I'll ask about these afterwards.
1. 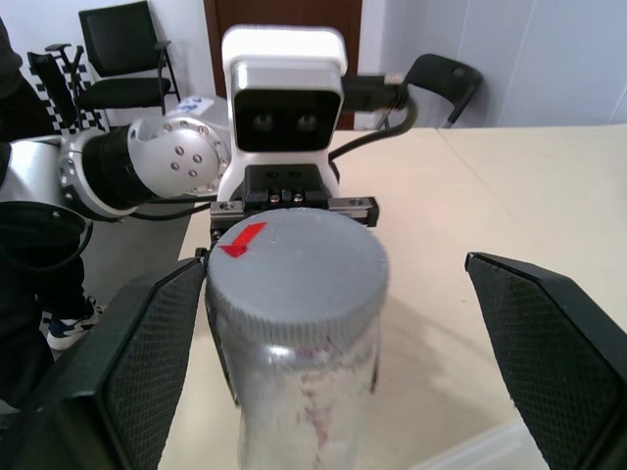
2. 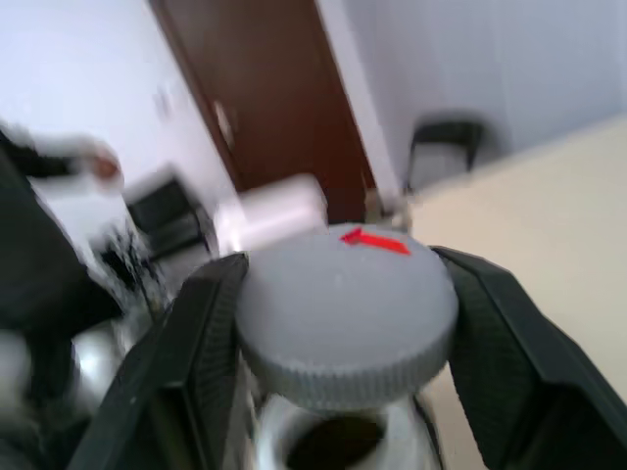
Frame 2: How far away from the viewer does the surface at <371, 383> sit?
Roughly 6.9 cm.

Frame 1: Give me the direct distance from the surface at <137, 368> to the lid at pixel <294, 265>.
Roughly 4.5 cm.

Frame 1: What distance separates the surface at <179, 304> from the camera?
Roughly 8.2 cm.

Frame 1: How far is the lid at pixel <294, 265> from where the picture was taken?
Roughly 9.8 cm.

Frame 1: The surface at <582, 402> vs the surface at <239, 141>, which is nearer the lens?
The surface at <582, 402>.

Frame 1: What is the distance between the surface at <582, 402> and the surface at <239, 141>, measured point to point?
Roughly 14.7 cm.

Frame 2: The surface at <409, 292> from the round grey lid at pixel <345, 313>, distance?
Roughly 1.5 cm.

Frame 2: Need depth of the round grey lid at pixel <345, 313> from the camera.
Roughly 7.9 cm.

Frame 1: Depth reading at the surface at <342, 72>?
Roughly 15.3 cm.

